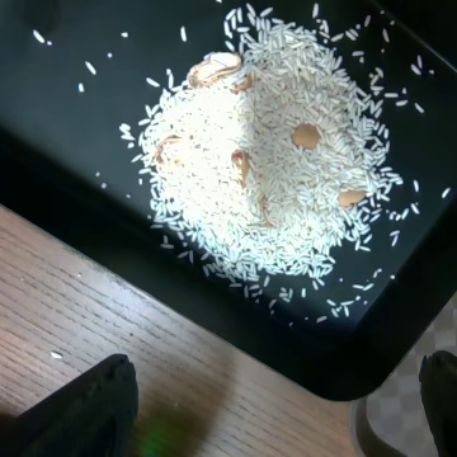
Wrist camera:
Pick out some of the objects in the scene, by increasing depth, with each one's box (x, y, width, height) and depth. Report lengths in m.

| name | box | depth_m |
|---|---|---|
| brown almond | [188, 52, 54, 37] | 0.204 |
| brown almond | [155, 136, 33, 29] | 0.210 |
| brown almond | [292, 123, 28, 27] | 0.212 |
| brown almond | [231, 150, 19, 38] | 0.212 |
| brown almond | [339, 190, 28, 17] | 0.222 |

